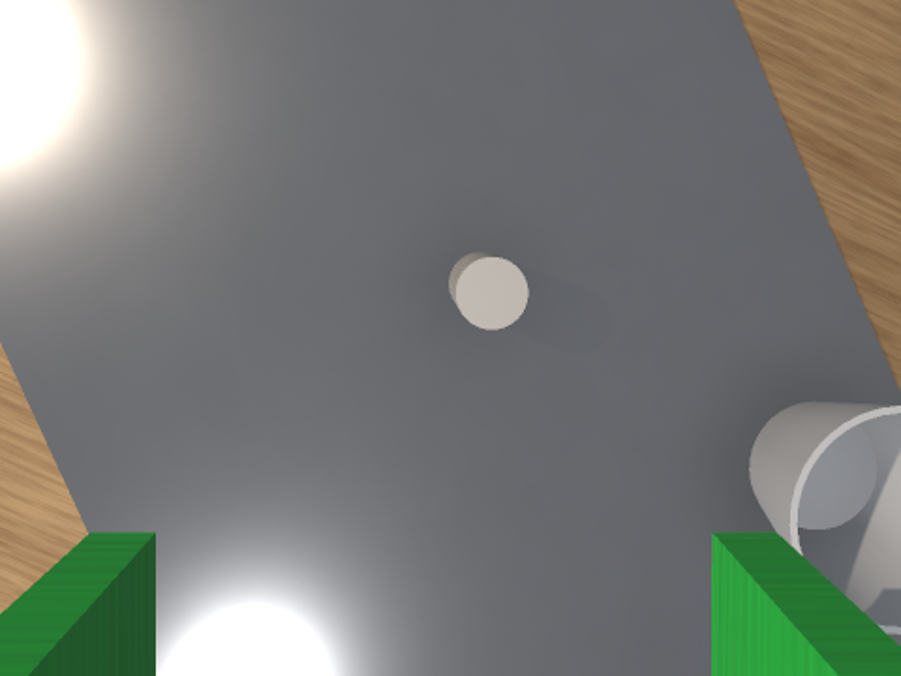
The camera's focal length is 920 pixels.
sideways alignment to the cup: 211 mm right.
sideways alignment to the cylinder: 22 mm right.
sideways alignment to pixel [314, 524]: 57 mm left.
sideways alignment to pixel [183, 10]: 117 mm left.
sideways alignment to pixel [738, 171]: 145 mm right.
